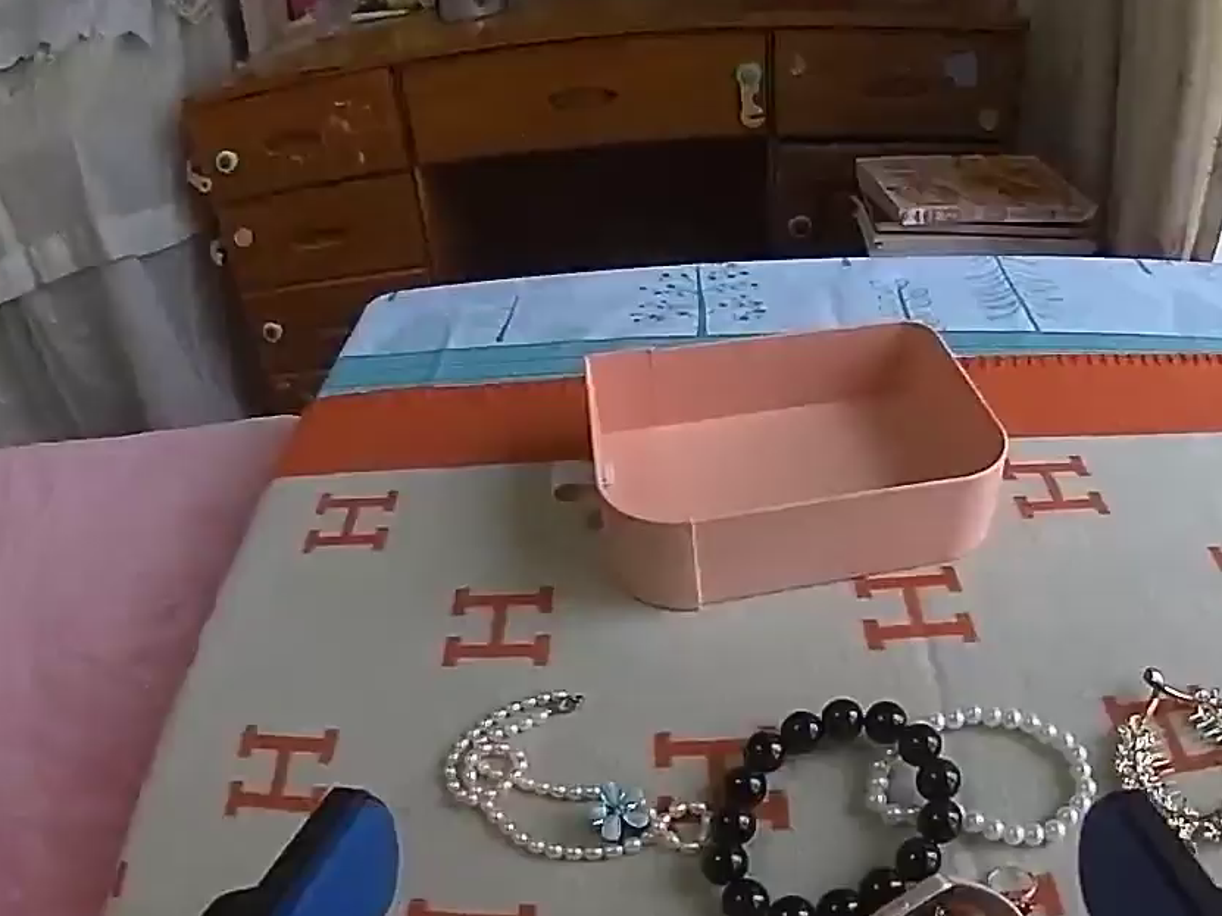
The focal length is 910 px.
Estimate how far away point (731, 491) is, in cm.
42.5
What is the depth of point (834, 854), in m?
0.290
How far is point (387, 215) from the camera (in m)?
1.182
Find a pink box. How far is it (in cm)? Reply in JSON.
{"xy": [759, 466], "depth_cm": 43.7}
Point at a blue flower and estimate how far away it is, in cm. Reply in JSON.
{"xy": [619, 812], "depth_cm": 30.2}
